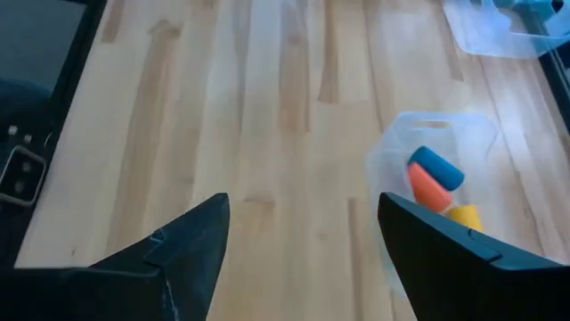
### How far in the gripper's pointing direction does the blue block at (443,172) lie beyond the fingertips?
Close to 22.8 centimetres.

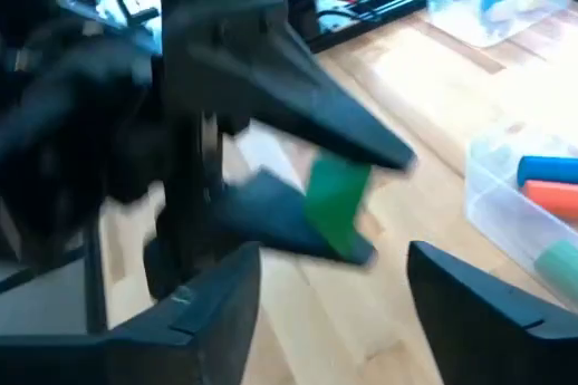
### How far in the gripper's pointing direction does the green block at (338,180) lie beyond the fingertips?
Close to 2.3 centimetres.

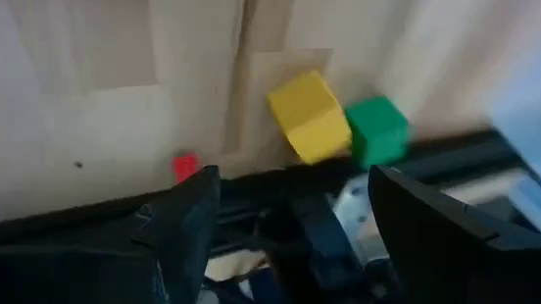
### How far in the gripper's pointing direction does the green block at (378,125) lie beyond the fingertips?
Close to 8.9 centimetres.

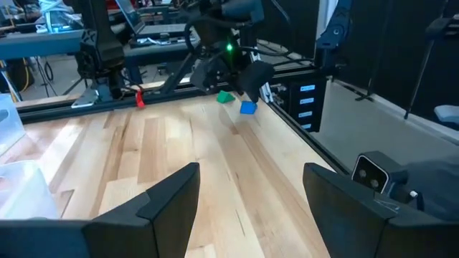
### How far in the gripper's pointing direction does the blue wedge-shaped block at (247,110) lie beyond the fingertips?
Close to 38.5 centimetres.

